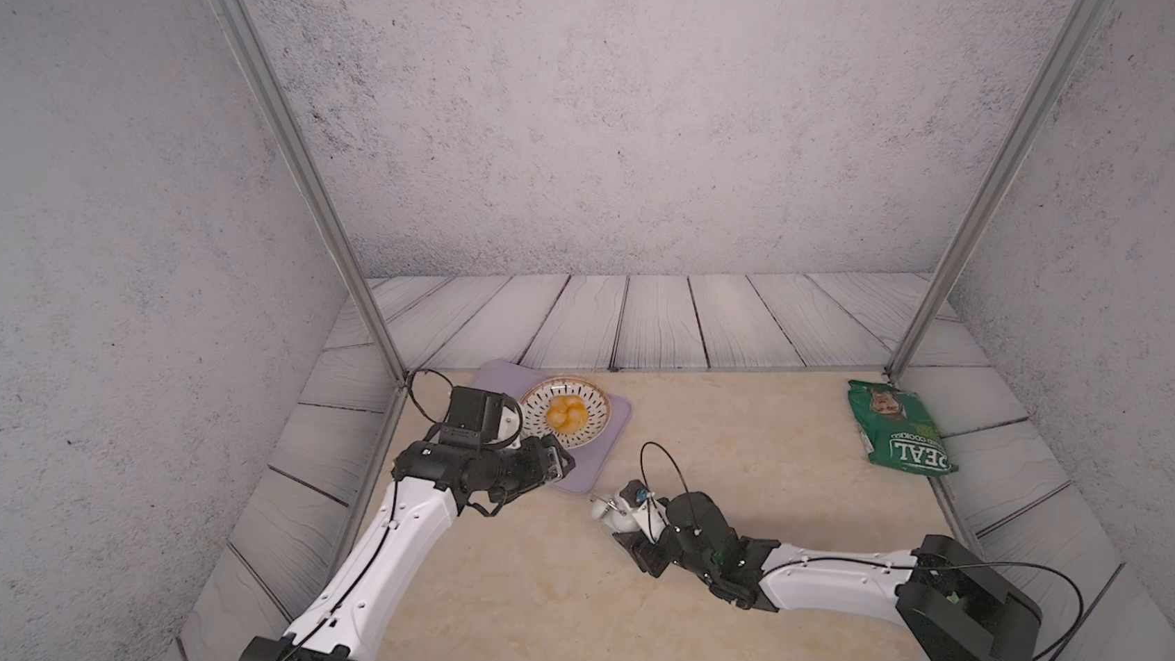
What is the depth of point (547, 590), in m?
0.900
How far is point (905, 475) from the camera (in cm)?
104.6
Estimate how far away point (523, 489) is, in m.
0.711
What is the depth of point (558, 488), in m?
1.003
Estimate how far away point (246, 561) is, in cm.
76.2
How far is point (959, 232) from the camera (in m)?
0.993
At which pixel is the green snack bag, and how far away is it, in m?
(900, 431), 1.060 m
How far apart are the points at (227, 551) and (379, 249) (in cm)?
60.0
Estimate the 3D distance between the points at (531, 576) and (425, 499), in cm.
44.1
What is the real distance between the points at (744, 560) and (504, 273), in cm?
74.4
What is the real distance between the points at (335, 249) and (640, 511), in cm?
76.3
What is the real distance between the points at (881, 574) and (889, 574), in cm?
0.8
